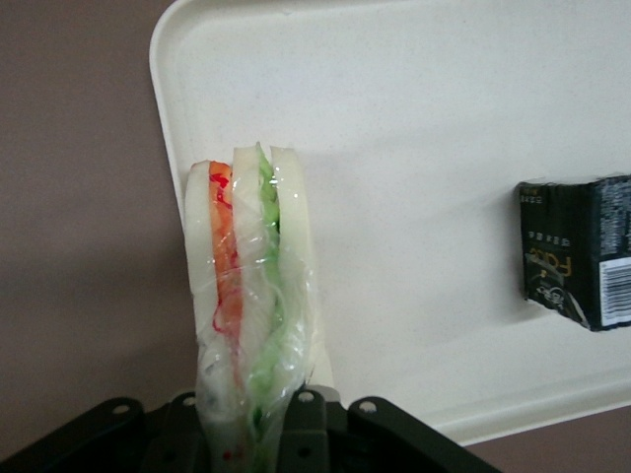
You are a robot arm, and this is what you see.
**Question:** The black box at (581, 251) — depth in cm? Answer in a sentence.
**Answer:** The distance between the lens and the black box at (581, 251) is 18 cm.

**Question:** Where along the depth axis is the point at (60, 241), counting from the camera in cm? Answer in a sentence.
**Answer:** Looking through the camera, the point at (60, 241) is about 20 cm away.

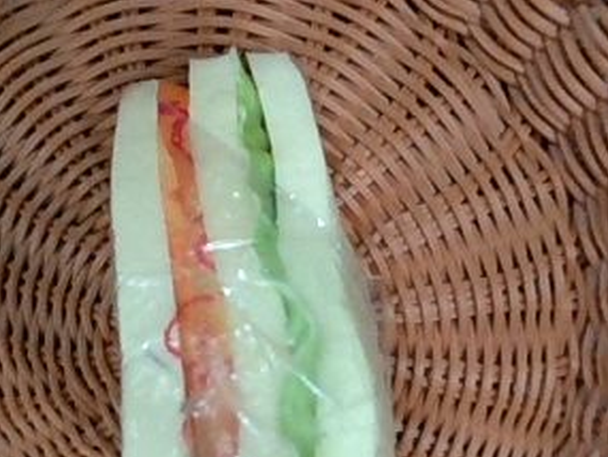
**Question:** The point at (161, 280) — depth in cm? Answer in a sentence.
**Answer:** The distance between the lens and the point at (161, 280) is 17 cm.

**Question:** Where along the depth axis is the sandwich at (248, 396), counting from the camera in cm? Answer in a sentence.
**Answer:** Looking through the camera, the sandwich at (248, 396) is about 15 cm away.

